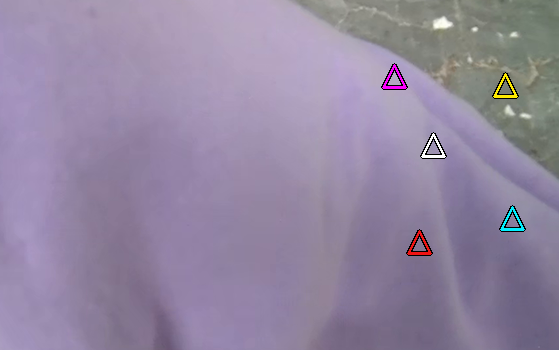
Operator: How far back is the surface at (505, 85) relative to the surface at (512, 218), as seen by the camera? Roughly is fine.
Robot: 27 millimeters
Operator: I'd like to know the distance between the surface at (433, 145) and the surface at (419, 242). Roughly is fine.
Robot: 31 millimeters
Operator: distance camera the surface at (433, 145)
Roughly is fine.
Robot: 163 millimeters
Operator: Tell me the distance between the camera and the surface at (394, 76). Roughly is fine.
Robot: 170 millimeters
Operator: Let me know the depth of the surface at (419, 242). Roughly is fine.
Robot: 152 millimeters
